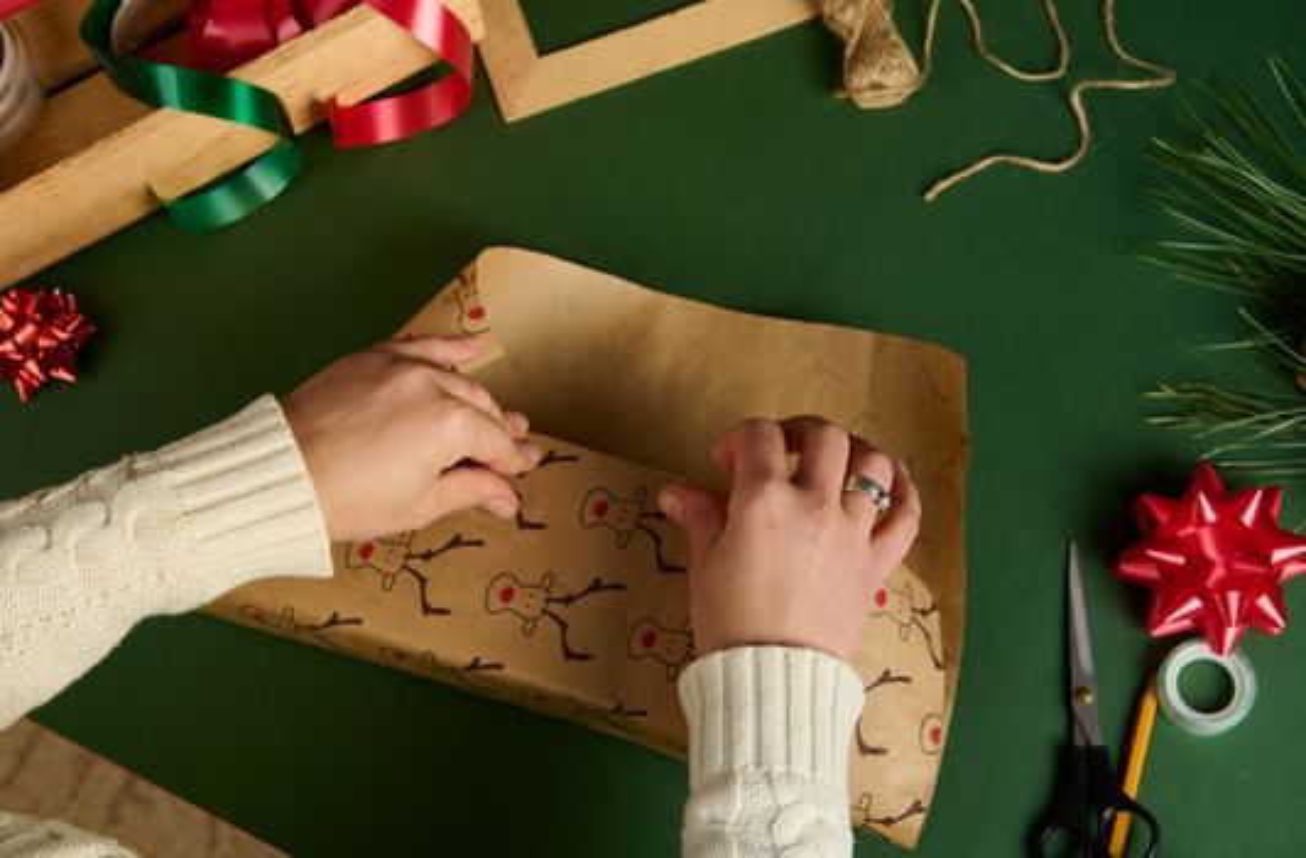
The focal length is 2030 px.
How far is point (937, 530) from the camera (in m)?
1.078
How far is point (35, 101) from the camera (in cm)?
118.8
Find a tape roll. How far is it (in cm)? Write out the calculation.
Pixel: (1206, 717)
Edges: (1157, 680), (1255, 699)
Apparent size = √((1255 − 1157)² + (699 − 680)²) = 100 px
Actual size ≈ 5.2 cm
Distance = focal length × actual size / apparent size = 2030 × 5.2 / 100 = 105.6 cm
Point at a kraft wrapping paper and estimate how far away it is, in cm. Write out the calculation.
Pixel: (608, 528)
Edges: (219, 601), (961, 535)
Apparent size = √((961 − 219)² + (601 − 535)²) = 745 px
Actual size ≈ 38.4 cm
Distance = focal length × actual size / apparent size = 2030 × 38.4 / 745 = 104.6 cm
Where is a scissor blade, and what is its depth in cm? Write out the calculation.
Pixel: (1081, 658)
Edges: (1071, 540), (1089, 744)
Apparent size = √((1089 − 1071)² + (744 − 540)²) = 205 px
Actual size ≈ 10.6 cm
Distance = focal length × actual size / apparent size = 2030 × 10.6 / 205 = 105.0 cm
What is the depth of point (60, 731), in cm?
107.7
